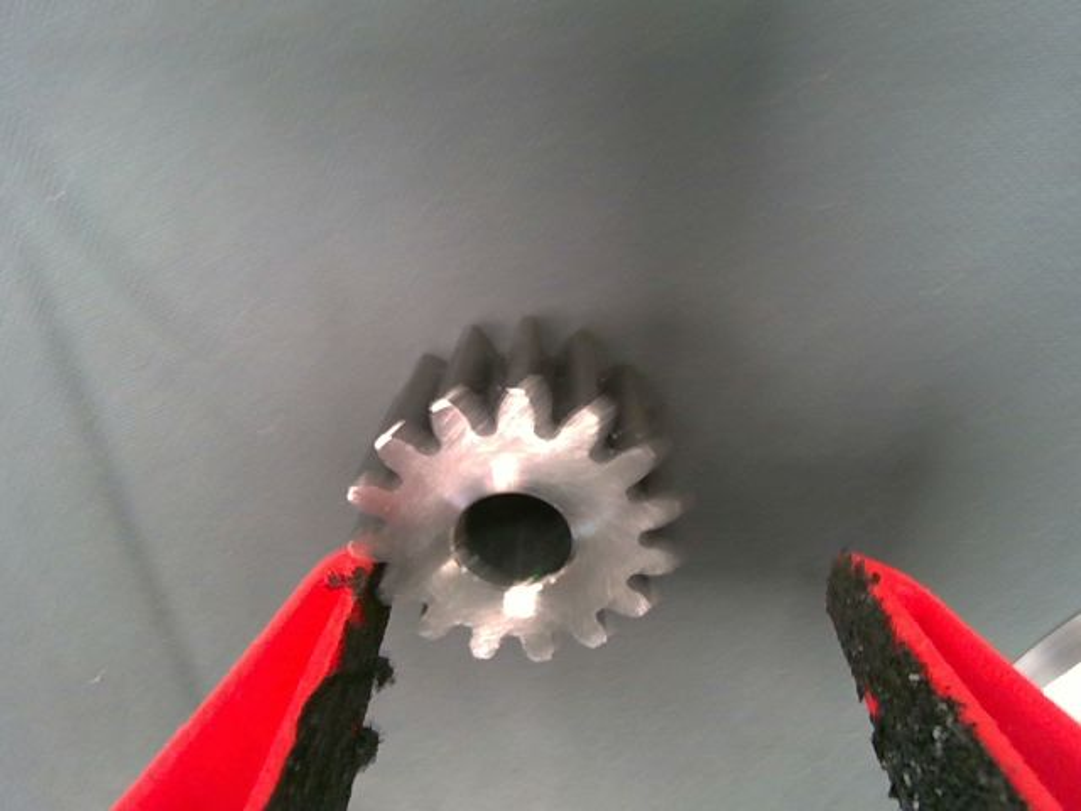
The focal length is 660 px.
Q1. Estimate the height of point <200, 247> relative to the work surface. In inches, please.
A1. Approximately 0.0 inches

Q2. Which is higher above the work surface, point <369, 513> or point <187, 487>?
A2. Point <369, 513>

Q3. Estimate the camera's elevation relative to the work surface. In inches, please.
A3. Approximately 3.8 inches

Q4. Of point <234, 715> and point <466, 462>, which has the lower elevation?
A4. Point <466, 462>

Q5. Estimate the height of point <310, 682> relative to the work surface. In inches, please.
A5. Approximately 1.9 inches

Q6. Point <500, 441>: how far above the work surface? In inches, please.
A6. Approximately 0.9 inches

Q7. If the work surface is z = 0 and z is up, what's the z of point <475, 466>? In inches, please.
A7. Approximately 0.9 inches

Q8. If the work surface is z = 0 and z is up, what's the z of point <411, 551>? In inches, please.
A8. Approximately 1.0 inches

